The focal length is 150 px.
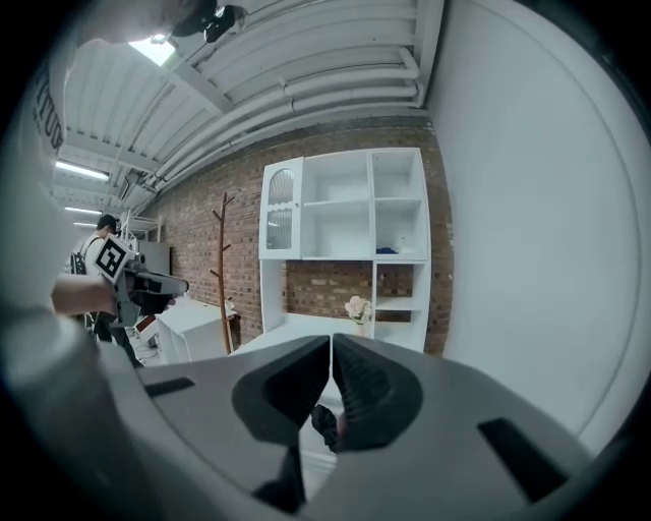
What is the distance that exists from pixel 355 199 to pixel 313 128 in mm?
1051

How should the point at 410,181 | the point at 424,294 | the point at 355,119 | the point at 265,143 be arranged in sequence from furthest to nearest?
the point at 265,143 > the point at 355,119 > the point at 410,181 > the point at 424,294

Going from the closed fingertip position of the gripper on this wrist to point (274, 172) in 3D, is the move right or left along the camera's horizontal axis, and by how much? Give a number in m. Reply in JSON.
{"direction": "left", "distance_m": 0.352}

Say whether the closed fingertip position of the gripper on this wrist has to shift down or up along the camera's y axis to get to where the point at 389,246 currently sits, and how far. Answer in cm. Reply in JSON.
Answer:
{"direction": "up", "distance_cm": 13.4}

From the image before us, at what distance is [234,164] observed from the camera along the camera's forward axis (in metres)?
1.436

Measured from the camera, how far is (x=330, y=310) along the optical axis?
1.137 metres

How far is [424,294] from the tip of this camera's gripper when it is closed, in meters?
0.801

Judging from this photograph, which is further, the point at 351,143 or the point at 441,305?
the point at 351,143

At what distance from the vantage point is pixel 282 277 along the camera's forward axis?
1239 mm

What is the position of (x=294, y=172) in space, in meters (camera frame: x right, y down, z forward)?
(-0.211, -0.539, 0.866)

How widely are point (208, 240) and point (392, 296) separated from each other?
6.443ft

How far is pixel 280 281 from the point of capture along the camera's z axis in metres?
1.141

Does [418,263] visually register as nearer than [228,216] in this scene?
Yes

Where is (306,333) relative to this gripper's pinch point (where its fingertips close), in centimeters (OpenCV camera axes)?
(-14.1, 44.9, 87.4)

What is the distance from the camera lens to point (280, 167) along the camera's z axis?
0.894 meters

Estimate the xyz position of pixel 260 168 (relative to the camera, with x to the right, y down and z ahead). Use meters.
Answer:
(-0.673, -0.908, 1.329)

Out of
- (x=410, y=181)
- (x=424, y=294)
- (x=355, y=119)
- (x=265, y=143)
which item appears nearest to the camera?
(x=424, y=294)

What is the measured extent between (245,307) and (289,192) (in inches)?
45.03

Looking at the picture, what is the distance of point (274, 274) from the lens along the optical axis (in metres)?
1.062

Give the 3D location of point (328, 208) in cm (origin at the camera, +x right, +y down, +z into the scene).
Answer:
(-0.3, -31.1, 90.1)

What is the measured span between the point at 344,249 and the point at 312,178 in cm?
54.9

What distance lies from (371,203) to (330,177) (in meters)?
0.472

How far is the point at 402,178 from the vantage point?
0.939 m

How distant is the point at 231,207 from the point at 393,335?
1.839 m

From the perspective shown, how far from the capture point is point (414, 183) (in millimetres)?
804

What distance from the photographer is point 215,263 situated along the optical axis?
146.5 centimetres

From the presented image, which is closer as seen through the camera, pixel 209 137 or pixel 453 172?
pixel 453 172
